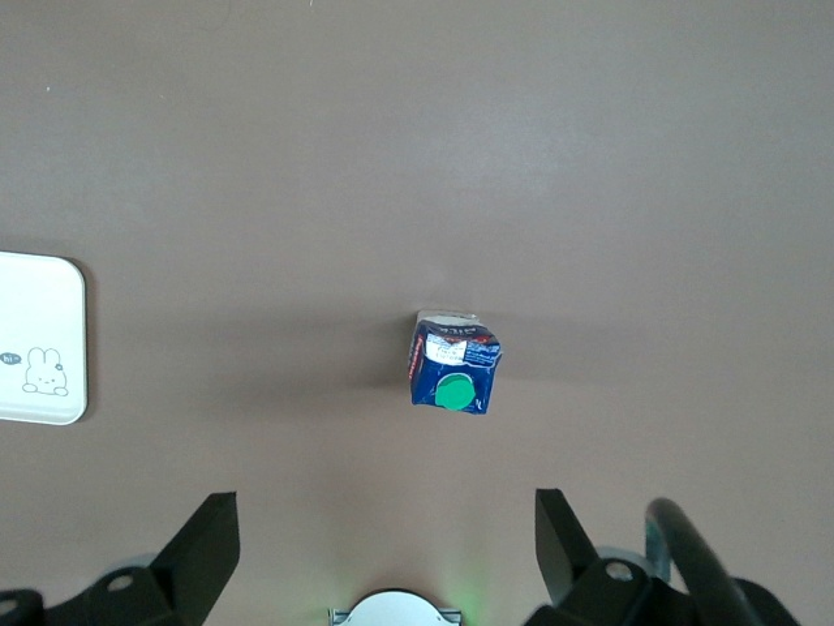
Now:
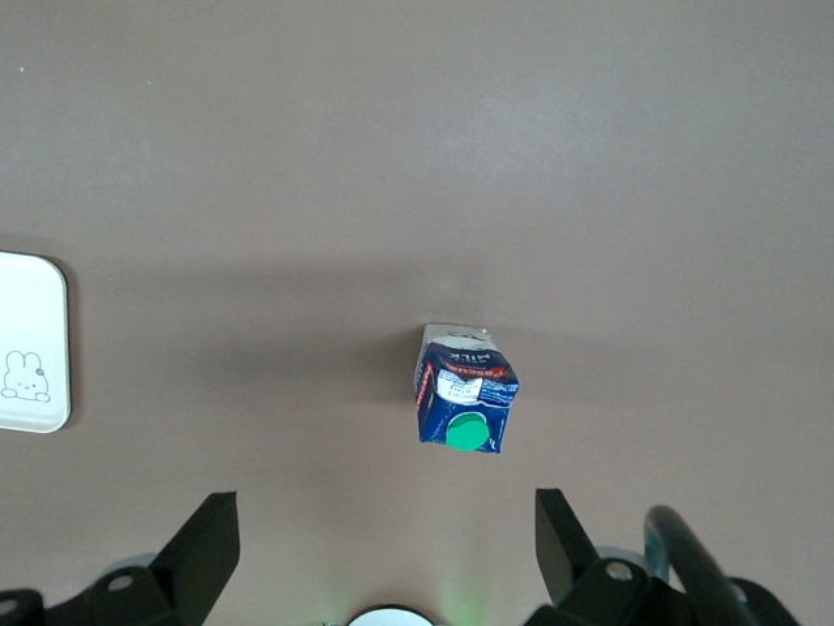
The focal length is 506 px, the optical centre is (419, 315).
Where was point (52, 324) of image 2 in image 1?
[71, 320]
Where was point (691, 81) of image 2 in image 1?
[652, 81]
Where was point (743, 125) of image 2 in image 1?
[702, 119]
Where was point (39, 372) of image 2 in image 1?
[58, 367]
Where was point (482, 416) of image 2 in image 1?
[468, 377]
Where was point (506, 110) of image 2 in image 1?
[485, 111]
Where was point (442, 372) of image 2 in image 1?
[430, 336]
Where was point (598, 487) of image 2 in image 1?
[588, 464]
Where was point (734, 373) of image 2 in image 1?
[709, 350]
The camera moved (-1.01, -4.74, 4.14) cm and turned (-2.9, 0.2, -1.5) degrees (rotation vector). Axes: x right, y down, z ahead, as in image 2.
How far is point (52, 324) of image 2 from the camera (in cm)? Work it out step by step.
In image 1: (71, 320)
Lens distortion: small
Corrected for the turn = (71, 320) rotated by (2.9, -0.2, 1.5) degrees = (68, 285)
Parallax in y = 285 - 324 = -39 px
Pixels from centre = 285 - 315 = -30 px
Depth = (focal length * move down - pixels from centre * move ahead) / parallax = (506 * (-4.74) - (-30) * 4.14) / (-39) = (-2398.44 - (-124.2)) / (-39) = -2274.24 / (-39) = 58.3 cm
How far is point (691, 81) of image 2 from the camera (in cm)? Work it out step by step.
In image 1: (652, 81)
Lens distortion: small
Corrected for the turn = (652, 81) rotated by (2.9, -0.2, 1.5) degrees = (662, 56)
Parallax in x = 662 - 691 = -29 px
Pixels from centre = 662 - 419 = 243 px
Depth = (focal length * move right - pixels from centre * move ahead) / parallax = (506 * (-1.01) - 243 * 4.14) / (-29) = (-511.06 - 1006.02) / (-29) = -1517.08 / (-29) = 52.3 cm
